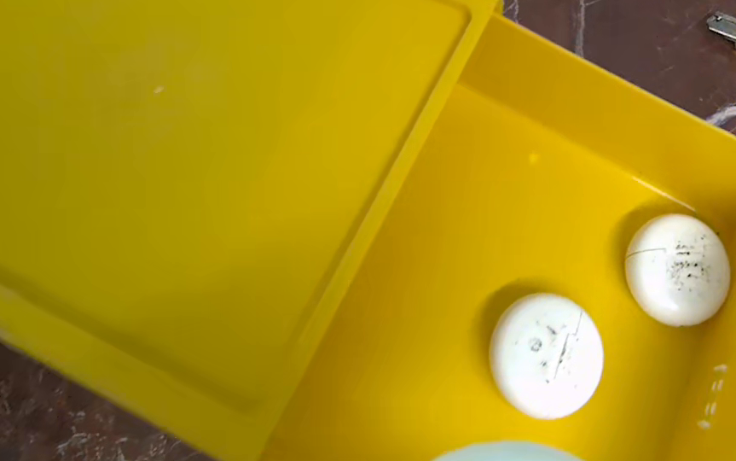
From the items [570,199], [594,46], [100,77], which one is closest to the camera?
[100,77]

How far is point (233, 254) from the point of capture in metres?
0.212

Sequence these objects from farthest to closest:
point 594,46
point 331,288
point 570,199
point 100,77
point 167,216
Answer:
point 594,46, point 570,199, point 100,77, point 167,216, point 331,288

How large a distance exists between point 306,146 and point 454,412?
123 millimetres

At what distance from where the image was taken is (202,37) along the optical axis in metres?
0.245

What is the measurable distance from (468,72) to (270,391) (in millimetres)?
171

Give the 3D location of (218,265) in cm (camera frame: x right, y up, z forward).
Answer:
(-4.7, -1.1, 21.2)

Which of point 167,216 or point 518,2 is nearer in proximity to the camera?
point 167,216

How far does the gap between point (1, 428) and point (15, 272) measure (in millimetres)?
277

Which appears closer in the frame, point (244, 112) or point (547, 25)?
point (244, 112)

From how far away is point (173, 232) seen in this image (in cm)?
21.9

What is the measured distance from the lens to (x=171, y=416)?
0.197m

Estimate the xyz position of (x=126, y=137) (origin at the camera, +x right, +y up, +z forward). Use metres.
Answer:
(-0.084, 0.032, 0.236)

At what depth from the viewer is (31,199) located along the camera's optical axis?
23.3 cm

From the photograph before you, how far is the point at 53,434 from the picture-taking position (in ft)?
1.444

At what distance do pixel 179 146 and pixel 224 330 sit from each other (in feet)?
0.226

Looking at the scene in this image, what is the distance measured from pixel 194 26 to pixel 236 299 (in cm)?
10.8

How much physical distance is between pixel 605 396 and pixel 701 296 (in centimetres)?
6.1

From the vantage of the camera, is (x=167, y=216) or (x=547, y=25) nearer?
(x=167, y=216)

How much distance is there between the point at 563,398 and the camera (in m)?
0.226

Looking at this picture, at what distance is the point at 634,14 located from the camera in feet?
1.545

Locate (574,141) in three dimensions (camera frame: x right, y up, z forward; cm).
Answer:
(10.6, 4.3, 27.7)

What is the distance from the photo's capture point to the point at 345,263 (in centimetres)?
20.2
